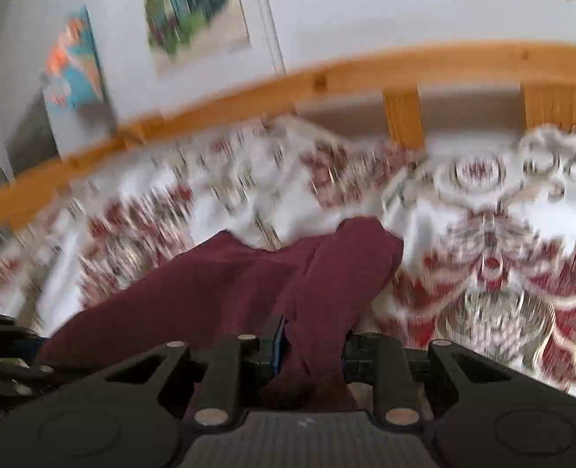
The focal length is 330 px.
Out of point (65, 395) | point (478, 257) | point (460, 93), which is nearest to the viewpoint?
point (65, 395)

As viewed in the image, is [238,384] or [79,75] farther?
[79,75]

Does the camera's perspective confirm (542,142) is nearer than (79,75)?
Yes

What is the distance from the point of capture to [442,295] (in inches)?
7.61

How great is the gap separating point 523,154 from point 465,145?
0.11 metres

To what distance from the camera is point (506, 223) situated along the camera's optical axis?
212 millimetres

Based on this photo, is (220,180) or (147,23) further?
(147,23)

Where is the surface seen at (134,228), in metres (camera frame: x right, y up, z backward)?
(-0.186, 0.008, -0.363)

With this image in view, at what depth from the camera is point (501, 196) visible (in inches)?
9.77

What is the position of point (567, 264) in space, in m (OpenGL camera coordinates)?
(0.181, -0.018, -0.153)

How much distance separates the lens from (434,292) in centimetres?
19.9

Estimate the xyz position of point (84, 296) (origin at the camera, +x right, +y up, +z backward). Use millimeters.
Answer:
(-225, -66, -305)

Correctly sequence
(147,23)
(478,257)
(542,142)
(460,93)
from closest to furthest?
(478,257), (542,142), (460,93), (147,23)

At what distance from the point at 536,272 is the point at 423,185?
0.16 meters

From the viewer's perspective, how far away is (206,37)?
53.2 cm

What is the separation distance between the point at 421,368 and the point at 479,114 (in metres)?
0.40

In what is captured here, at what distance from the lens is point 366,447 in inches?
1.82

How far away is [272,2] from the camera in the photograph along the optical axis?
0.45 meters

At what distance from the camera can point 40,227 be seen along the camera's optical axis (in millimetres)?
392

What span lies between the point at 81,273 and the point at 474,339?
0.38 metres

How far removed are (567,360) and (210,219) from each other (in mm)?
374

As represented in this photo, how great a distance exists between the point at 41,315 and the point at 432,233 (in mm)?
401

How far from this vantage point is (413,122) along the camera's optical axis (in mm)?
387
